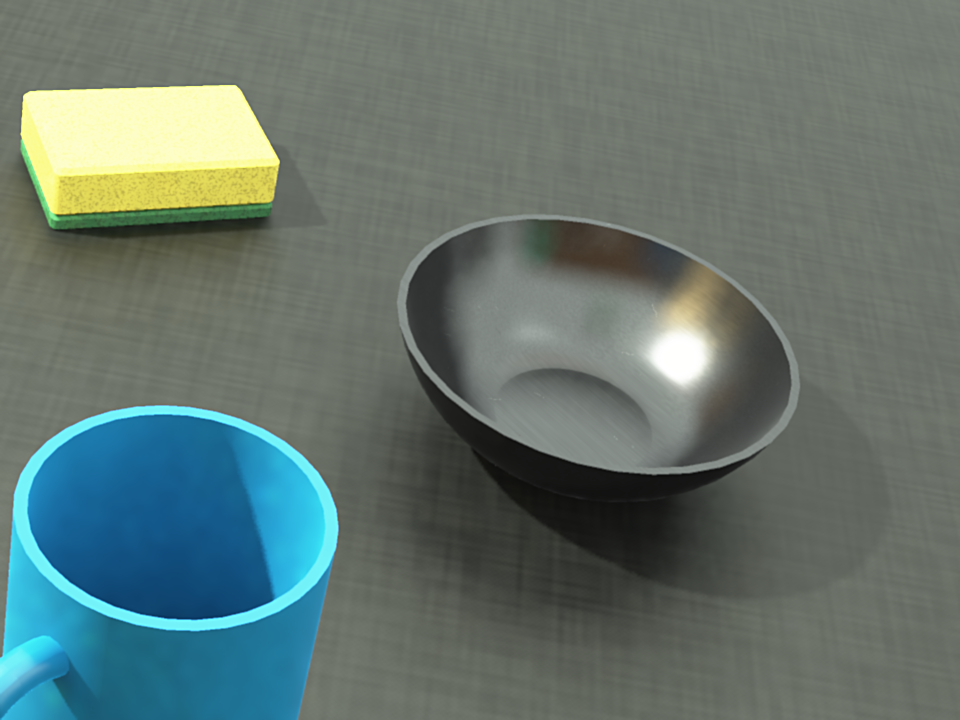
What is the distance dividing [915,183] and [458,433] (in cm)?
34.2

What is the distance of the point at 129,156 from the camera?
70.3 cm

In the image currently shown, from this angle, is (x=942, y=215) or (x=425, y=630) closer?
(x=425, y=630)

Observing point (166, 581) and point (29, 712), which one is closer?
point (29, 712)

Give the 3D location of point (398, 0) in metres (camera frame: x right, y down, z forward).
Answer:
(-0.040, -0.175, 0.906)

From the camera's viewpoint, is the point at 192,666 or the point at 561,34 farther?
the point at 561,34

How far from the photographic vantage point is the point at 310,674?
55.7 cm

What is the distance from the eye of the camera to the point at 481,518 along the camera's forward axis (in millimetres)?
626

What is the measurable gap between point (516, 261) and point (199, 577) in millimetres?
238

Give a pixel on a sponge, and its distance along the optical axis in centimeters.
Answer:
(146, 156), 70.5 centimeters

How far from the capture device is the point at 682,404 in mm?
685

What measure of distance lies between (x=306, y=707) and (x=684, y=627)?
13.2 cm

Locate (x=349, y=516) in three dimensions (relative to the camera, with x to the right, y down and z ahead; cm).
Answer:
(-4.3, 5.2, 61.4)

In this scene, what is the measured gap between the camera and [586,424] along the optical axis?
0.671m

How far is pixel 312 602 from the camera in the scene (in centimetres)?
43.2

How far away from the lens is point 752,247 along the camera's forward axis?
79.6 centimetres

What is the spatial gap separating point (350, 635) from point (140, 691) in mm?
157

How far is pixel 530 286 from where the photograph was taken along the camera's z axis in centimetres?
70.1
